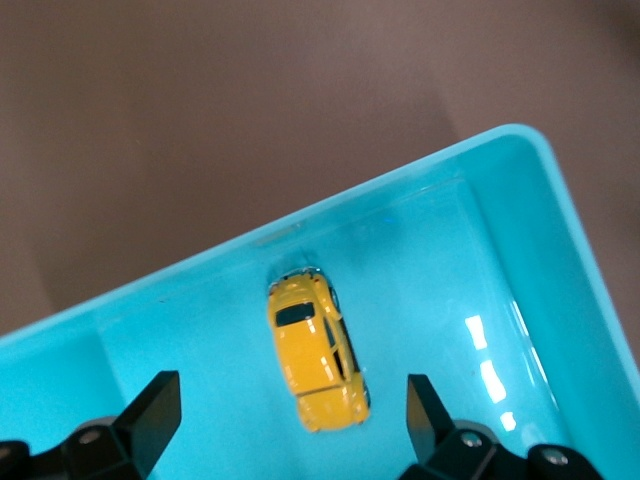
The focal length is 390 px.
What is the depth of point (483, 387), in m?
0.256
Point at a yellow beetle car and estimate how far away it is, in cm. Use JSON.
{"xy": [318, 362], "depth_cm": 23.9}
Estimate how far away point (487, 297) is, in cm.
25.1
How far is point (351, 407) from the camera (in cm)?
24.6
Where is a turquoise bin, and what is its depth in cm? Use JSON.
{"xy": [456, 257], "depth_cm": 25.2}
